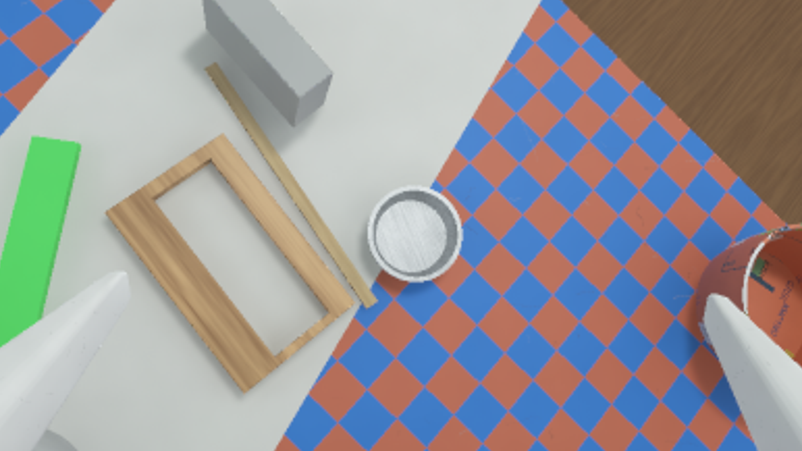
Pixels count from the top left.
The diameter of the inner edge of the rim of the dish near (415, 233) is 0.05 m.
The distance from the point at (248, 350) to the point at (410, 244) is 0.12 m.
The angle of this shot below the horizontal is 76 degrees.
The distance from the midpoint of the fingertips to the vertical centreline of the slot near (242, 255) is 0.05 m.
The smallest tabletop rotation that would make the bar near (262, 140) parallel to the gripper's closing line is 52 degrees.
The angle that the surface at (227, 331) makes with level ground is 0 degrees.
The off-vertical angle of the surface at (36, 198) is 90 degrees.
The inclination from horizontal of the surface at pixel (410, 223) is 0 degrees.
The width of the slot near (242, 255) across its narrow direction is 0.04 m.
